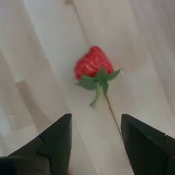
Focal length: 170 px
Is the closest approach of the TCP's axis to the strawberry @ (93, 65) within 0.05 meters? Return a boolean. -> True
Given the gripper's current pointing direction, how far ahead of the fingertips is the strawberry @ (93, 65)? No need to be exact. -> About 3 centimeters.
